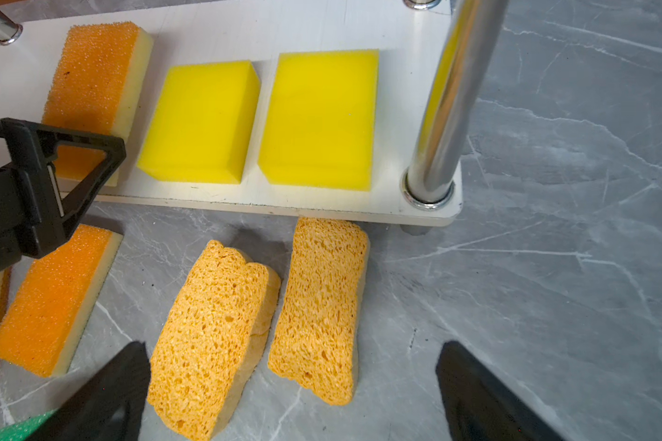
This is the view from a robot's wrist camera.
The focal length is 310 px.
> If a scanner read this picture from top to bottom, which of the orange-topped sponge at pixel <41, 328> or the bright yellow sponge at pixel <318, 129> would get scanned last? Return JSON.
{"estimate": "the orange-topped sponge"}
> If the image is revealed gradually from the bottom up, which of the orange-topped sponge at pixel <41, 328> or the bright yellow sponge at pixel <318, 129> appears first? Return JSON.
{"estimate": "the orange-topped sponge"}
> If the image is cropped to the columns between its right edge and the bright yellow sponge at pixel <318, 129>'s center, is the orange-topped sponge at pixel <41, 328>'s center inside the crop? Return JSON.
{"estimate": "no"}
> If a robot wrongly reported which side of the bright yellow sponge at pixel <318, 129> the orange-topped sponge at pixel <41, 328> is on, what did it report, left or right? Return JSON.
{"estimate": "right"}
